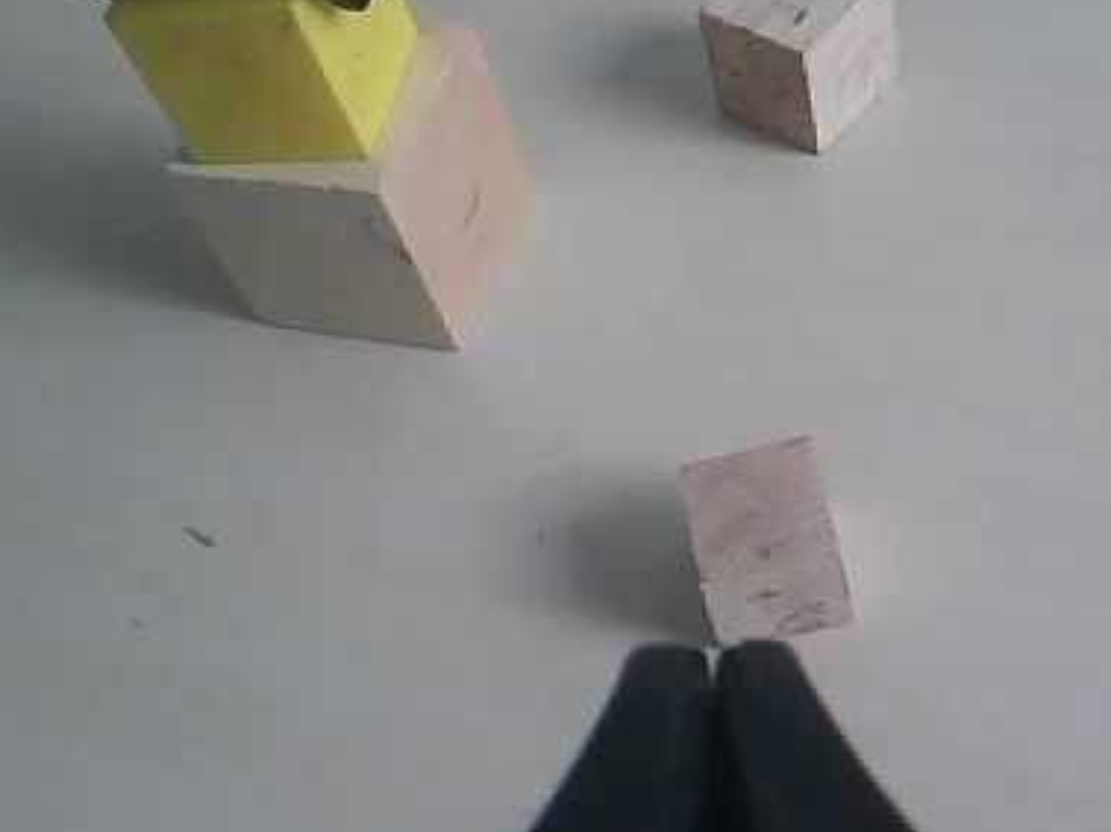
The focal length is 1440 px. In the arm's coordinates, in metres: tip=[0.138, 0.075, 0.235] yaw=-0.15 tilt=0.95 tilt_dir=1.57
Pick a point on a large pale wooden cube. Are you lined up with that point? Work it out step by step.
Large pale wooden cube: pixel (380, 230)
Spot straight below the gripper: below the image
Offset right in the image ~ -0.142 m
Offset up in the image ~ 0.243 m
Image right, in the arm's axes = (cos(yaw), sin(yaw)) = (cos(-0.15), sin(-0.15)) = (0.989, -0.149)
Image up, in the arm's axes = (-sin(yaw), cos(yaw)) = (0.149, 0.989)
Move = offset right * image right + offset up * image up = -0.142 * (0.989, -0.149) + 0.243 * (0.149, 0.989) = (-0.104, 0.261) m
New position = tip + move = (0.138, 0.075) + (-0.104, 0.261) = (0.034, 0.336) m
Distance to move = sqrt((-0.104)**2 + 0.261**2) = 0.281 m
Lined up (within 0.02 m)? 0.281 >= 0.02, so no
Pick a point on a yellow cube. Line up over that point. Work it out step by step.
Yellow cube: pixel (265, 51)
Spot straight below the gripper: below the image
Offset right in the image ~ -0.156 m
Offset up in the image ~ 0.264 m
Image right, in the arm's axes = (cos(yaw), sin(yaw)) = (cos(-0.15), sin(-0.15)) = (0.989, -0.149)
Image up, in the arm's axes = (-sin(yaw), cos(yaw)) = (0.149, 0.989)
Move = offset right * image right + offset up * image up = -0.156 * (0.989, -0.149) + 0.264 * (0.149, 0.989) = (-0.115, 0.284) m
New position = tip + move = (0.138, 0.075) + (-0.115, 0.284) = (0.023, 0.359) m
Distance to move = sqrt((-0.115)**2 + 0.284**2) = 0.306 m
Lined up before the move (within 0.02 m)? 0.306 >= 0.02, so no
